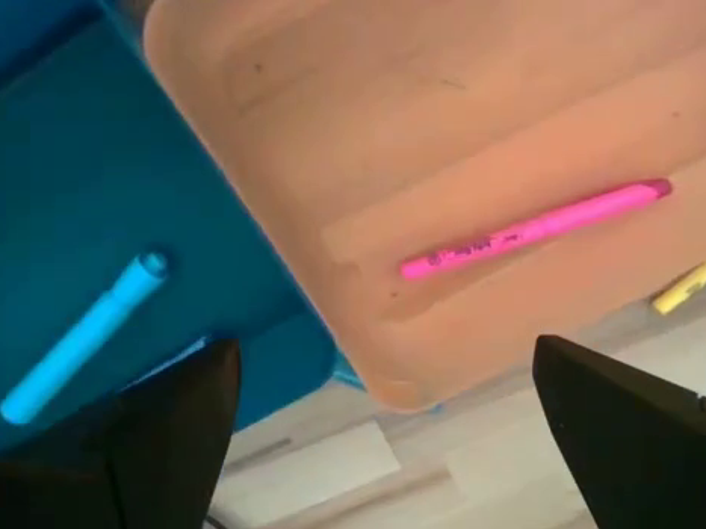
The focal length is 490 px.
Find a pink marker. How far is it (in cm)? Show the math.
Position in the image: (608, 204)
Edges: (402, 275), (669, 184)
Size in the image = sqrt((669 - 402)^2 + (275 - 184)^2) = 282 px
Actual size: about 13.9 cm
Distance = focal length * actual size / size in the image = 490 * 13.9 / 282 = 24.2 cm
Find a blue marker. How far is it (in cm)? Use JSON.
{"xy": [53, 371], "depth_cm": 24.7}
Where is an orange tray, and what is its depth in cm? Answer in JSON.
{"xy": [407, 121], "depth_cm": 23.4}
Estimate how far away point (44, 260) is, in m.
0.247
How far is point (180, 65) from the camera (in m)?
0.212
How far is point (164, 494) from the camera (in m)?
0.071
